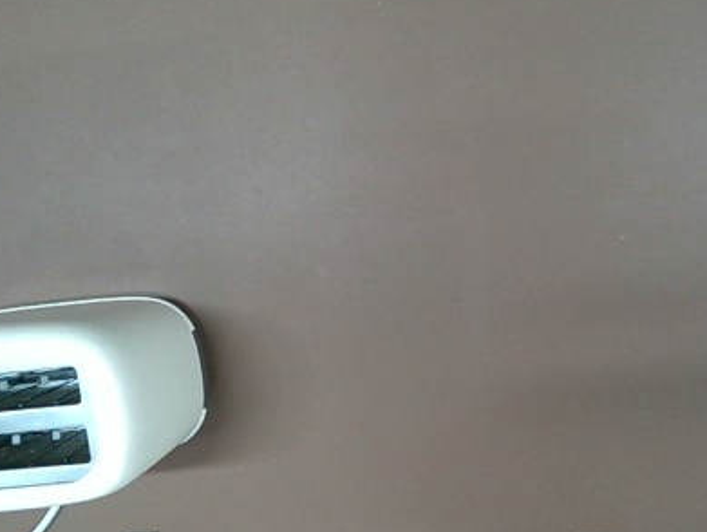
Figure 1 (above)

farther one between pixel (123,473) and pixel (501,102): Pixel (501,102).
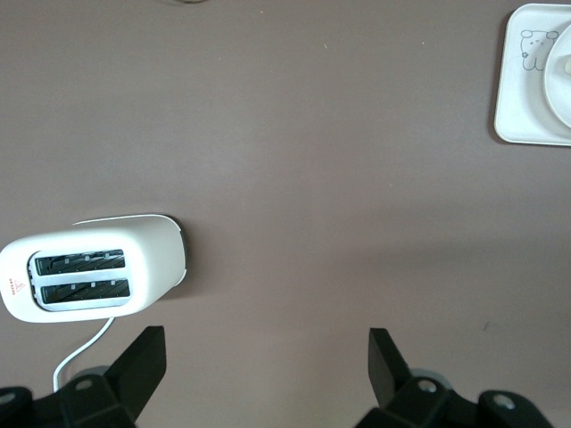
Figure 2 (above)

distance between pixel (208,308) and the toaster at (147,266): 19.8 cm.
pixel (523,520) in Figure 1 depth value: 60.7 cm.
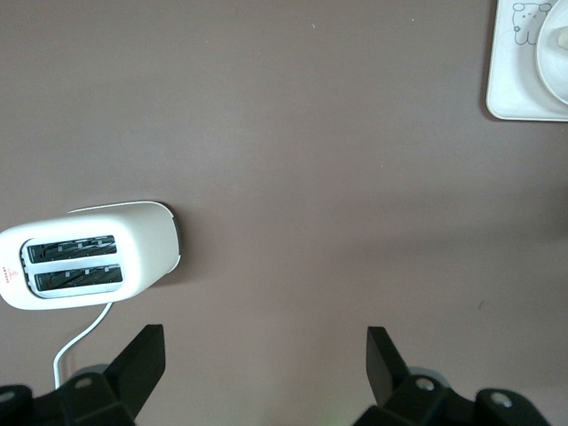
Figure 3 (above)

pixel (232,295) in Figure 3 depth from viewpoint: 63.9 cm.
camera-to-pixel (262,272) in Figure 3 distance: 63.1 cm.
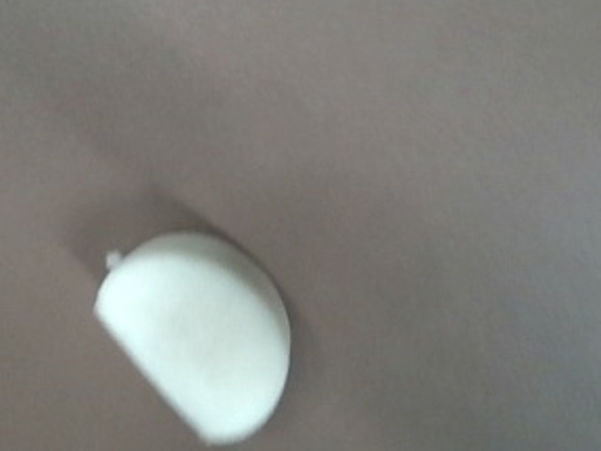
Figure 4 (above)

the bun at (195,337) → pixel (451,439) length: 9.5 cm.
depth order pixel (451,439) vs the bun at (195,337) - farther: Pixel (451,439).
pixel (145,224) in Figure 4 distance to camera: 25.8 cm.
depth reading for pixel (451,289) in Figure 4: 26.3 cm.
